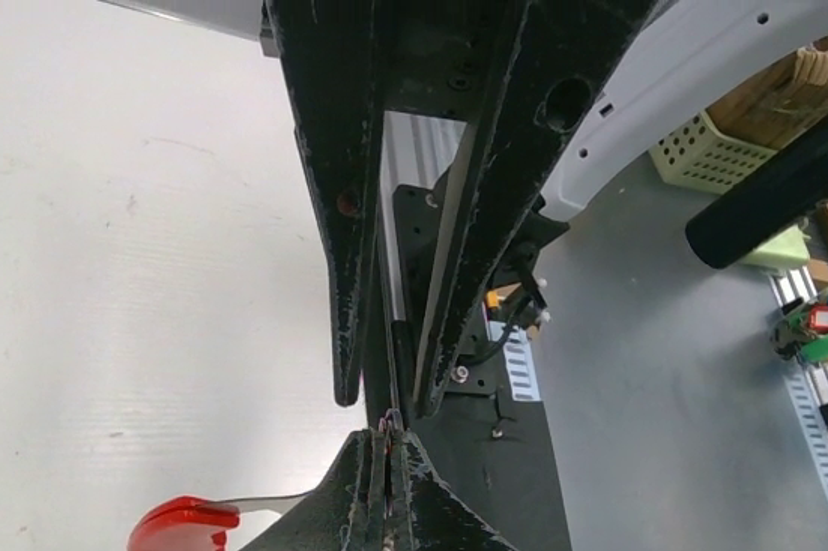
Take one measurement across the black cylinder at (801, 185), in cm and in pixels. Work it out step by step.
Real size ≈ 6.3 cm
Edge pixels: (780, 151), (814, 204)
Size in pixels = √((814 − 780)² + (204 − 151)²) = 63 px
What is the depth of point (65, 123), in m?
0.47
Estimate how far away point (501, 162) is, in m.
0.12
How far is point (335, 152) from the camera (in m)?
0.12
